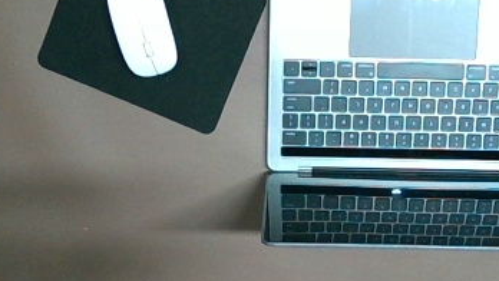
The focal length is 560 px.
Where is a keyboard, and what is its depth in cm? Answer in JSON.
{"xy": [346, 106], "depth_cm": 59.1}
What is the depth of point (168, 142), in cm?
60.5
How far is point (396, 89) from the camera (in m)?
0.587
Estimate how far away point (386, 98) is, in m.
0.588
